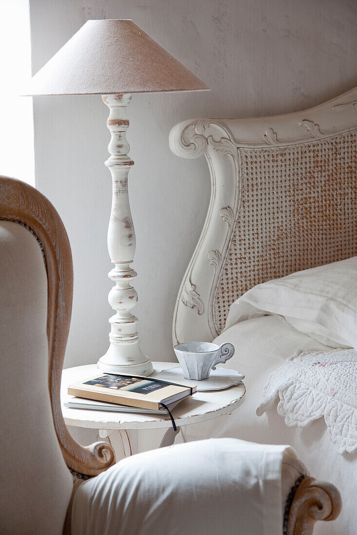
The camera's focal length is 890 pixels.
Which would measure longer end to end, the teacup or the book at pixel (131, 390)? Reply in plain English.
Regardless of how they appear in the image, the bigger of the teacup and the book at pixel (131, 390) is the book.
If you measured the saucer with a tape, what would you get along its longest side, in meters? Reply in plain English.
The estimate for the length of the saucer is 0.2 meters.
What's the camera depth reading for the book at pixel (131, 390), in meters? Reply in plain English.
The camera depth at the book at pixel (131, 390) is 1.7 meters.
Compute the real length of the turned wooden lamp base at pixel (121, 255). Measure in meters. Reply in plain English.
The object referred to as the turned wooden lamp base at pixel (121, 255) is roughly 0.6 meters long.
How far apart are the book at pixel (131, 390) and the teacup at pixel (201, 358) in real space, point to point, in meters? Reply in plain English.
Measured point to point, the book at pixel (131, 390) and the teacup at pixel (201, 358) are 0.2 meters apart.
